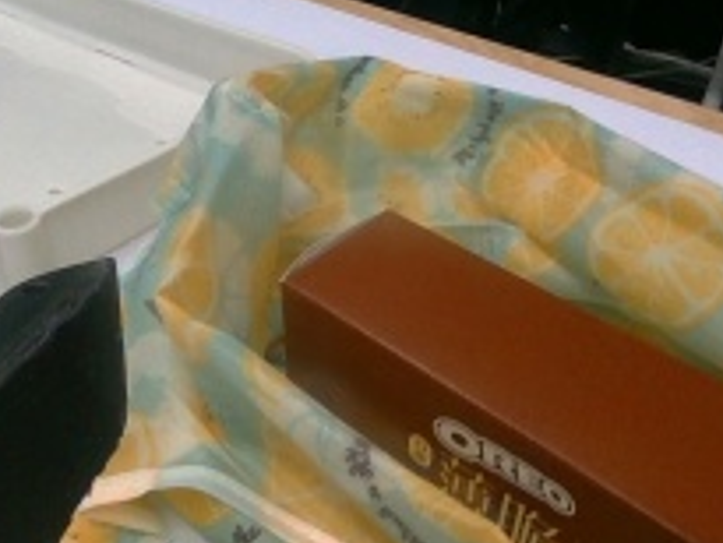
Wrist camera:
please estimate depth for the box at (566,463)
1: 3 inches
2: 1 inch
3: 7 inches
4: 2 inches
3: 7 inches
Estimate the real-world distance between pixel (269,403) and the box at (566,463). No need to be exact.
3 inches
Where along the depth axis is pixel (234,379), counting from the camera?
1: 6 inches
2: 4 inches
1: 6 inches
